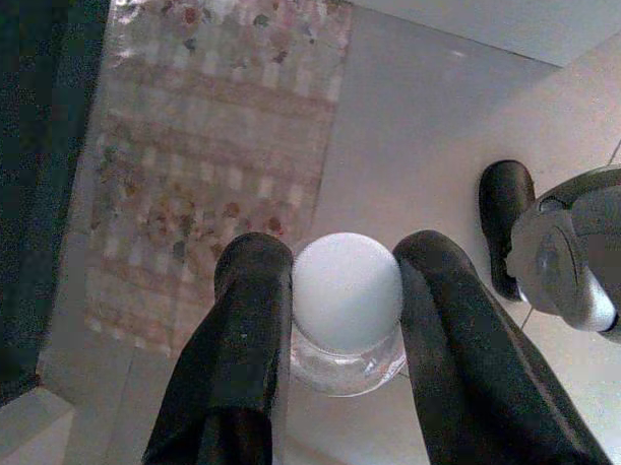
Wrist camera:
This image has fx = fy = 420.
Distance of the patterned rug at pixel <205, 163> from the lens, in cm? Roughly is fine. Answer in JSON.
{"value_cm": 68}

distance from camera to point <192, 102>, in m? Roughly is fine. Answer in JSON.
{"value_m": 0.66}

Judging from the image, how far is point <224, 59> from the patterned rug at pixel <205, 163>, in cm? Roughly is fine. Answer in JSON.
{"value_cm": 17}

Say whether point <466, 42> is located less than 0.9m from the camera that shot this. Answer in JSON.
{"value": true}

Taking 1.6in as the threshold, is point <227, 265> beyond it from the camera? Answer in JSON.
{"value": true}

